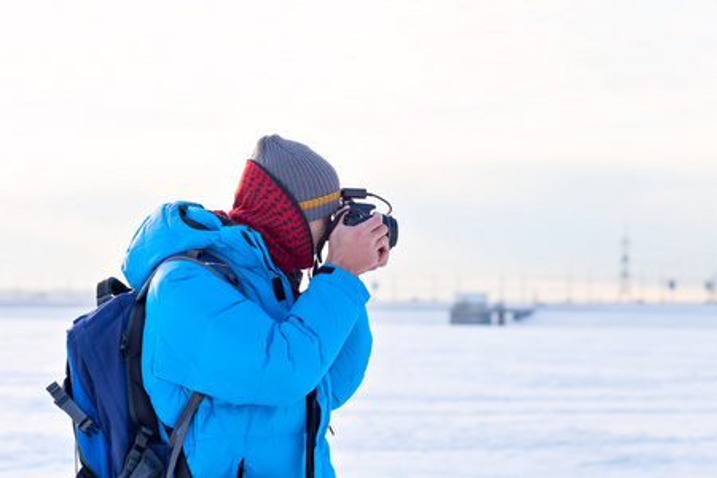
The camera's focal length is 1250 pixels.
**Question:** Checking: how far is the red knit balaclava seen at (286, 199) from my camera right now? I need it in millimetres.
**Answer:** 2353 millimetres.

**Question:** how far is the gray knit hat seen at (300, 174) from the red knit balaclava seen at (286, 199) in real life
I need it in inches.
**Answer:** 2.3 inches.

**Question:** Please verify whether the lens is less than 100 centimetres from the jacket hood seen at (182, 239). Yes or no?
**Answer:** No.

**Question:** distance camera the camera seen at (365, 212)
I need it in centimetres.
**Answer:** 243.5 centimetres.

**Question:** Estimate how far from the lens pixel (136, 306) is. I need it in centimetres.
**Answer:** 228.7 centimetres.

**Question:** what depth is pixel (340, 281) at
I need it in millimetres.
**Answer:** 2316 millimetres.

